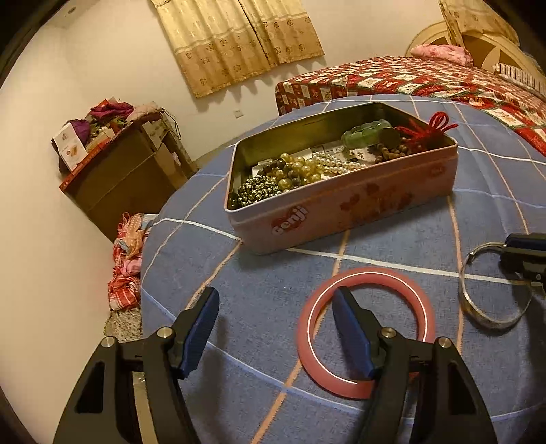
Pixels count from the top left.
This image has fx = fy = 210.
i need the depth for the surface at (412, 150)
15.7 cm
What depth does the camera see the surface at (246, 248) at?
17.7 cm
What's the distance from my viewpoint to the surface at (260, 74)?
167.6 cm
